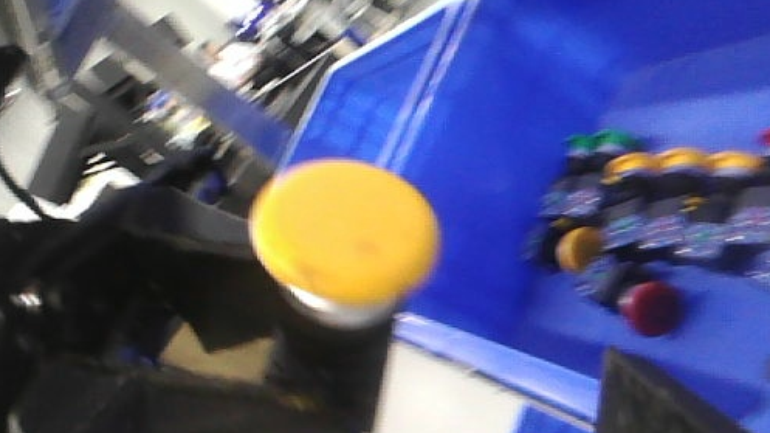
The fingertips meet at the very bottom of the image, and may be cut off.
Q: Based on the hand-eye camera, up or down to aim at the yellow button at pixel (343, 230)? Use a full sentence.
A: Pointing the TCP at the yellow button at pixel (343, 230) means moving it in the image up.
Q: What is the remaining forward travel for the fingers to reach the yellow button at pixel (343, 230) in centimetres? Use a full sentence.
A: The forward offset of the yellow button at pixel (343, 230) from the gripper's fingertips along the tool axis is 3.7 cm.
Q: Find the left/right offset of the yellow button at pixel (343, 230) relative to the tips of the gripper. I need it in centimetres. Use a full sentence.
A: The left/right displacement of the yellow button at pixel (343, 230) relative to the tool tip is 0.5 cm to the left.
